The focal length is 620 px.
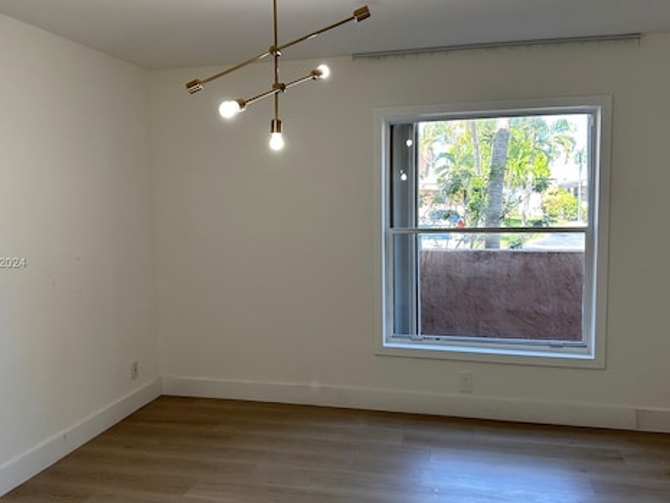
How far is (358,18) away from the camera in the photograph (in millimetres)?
2192

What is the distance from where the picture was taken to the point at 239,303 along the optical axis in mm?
4501

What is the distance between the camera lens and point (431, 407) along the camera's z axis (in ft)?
13.8

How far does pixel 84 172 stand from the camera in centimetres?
373

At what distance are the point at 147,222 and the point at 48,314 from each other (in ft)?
4.09

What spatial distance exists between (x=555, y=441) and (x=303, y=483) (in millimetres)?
1590

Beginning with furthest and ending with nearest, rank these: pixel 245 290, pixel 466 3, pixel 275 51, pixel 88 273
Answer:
1. pixel 245 290
2. pixel 88 273
3. pixel 466 3
4. pixel 275 51

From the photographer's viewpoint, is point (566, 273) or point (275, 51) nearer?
point (275, 51)

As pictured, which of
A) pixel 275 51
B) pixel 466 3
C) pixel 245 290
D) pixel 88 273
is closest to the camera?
pixel 275 51

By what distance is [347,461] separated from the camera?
3448 mm

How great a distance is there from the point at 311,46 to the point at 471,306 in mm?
2026

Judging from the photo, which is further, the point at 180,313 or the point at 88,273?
the point at 180,313

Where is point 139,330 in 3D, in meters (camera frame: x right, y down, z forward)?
(-1.42, 0.57, 4.38)

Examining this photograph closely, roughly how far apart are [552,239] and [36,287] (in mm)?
3171

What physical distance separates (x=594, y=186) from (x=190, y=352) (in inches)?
119

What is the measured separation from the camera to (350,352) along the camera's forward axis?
4338 mm

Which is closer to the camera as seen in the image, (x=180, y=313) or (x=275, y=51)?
(x=275, y=51)

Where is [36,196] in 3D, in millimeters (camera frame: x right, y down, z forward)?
(-1641, -301, 3315)

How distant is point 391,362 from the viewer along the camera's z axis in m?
4.29

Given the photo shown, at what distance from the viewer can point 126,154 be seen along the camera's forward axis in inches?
165

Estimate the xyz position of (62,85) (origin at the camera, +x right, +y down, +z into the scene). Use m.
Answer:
(-1.58, -0.96, 3.52)

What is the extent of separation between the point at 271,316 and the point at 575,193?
2.20 meters

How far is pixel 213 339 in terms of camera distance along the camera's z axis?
4571 millimetres
